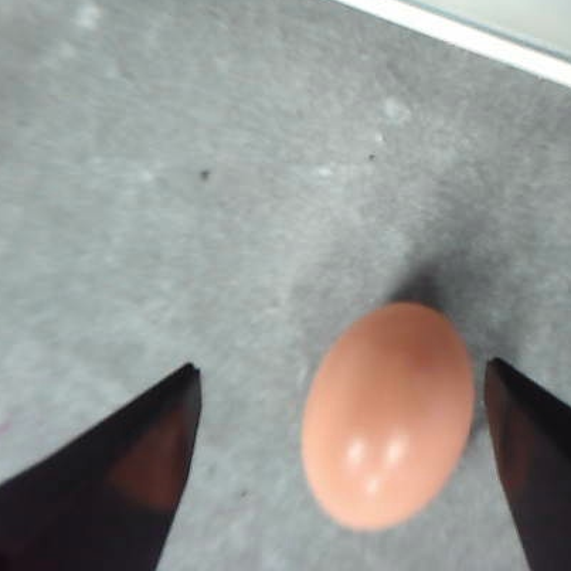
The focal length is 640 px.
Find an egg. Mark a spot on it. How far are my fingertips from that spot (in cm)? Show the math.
Where the fingertips would meet: pixel (346, 382), depth ≈ 12.3 cm
Egg: pixel (387, 413), depth ≈ 15.4 cm
Ahead = object depth - fingertip depth = 15.4 - 12.3 = 3.1 cm
Right of the fingertips ≈ 1.0 cm
Down from the fingertips ≈ 1.5 cm
Total distance = √(ahead² + right² + down²) = √(3.1² + 1.0² + 1.5²) = 3.6 cm
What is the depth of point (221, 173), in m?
0.216
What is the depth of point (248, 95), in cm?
21.9
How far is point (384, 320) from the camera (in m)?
0.168
